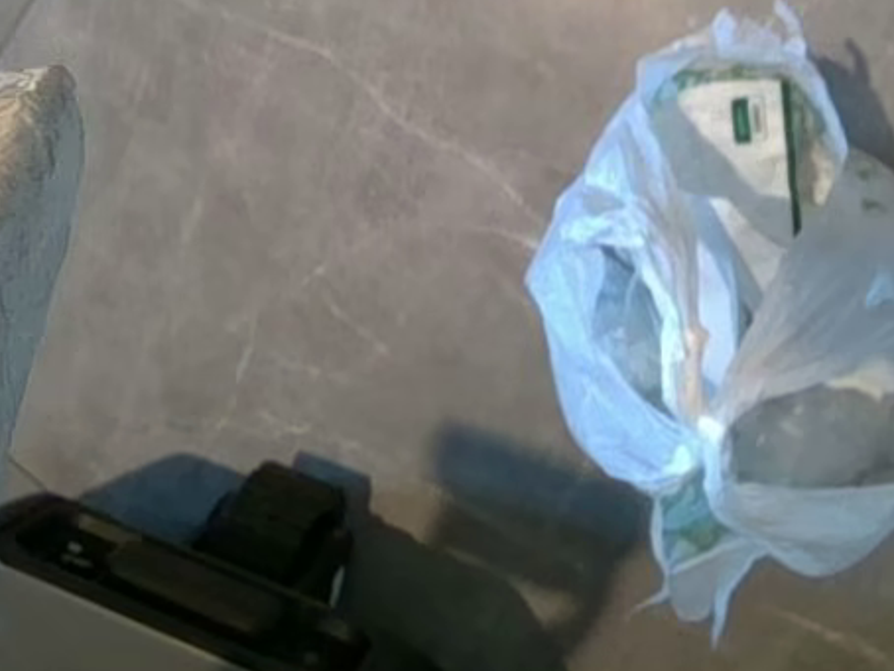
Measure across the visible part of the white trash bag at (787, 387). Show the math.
Actual span ≈ 21.5 cm
Endpoints: (626, 103), (876, 543)
Span in the image = √((876 - 626)² + (543 - 103)²) = 506 px
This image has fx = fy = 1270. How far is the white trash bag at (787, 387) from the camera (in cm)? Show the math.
Distance from the camera = focal length × actual span / span in the image = 1270 × 21.5 / 506 = 54.0 cm
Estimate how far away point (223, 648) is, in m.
0.65
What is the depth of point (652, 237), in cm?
51.1
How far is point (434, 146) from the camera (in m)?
0.86
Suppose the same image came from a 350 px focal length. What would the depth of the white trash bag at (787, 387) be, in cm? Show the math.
Distance from the camera = focal length × actual span / span in the image = 350 × 21.5 / 506 = 14.9 cm
